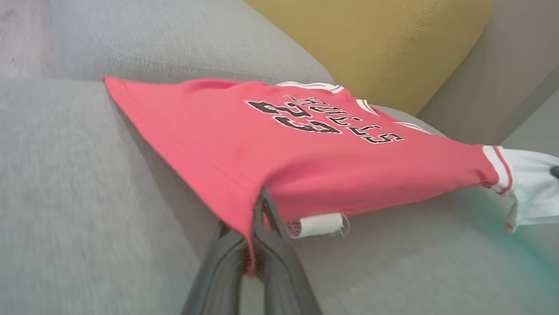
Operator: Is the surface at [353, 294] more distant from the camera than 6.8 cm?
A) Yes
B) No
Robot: A)
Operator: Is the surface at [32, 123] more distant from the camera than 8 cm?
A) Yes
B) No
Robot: A)
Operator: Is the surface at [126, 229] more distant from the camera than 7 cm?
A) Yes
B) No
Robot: A)
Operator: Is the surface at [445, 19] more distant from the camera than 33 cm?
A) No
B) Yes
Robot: B)
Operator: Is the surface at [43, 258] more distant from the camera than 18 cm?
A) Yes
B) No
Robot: B)
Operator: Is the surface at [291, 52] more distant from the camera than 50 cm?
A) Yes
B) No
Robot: A)
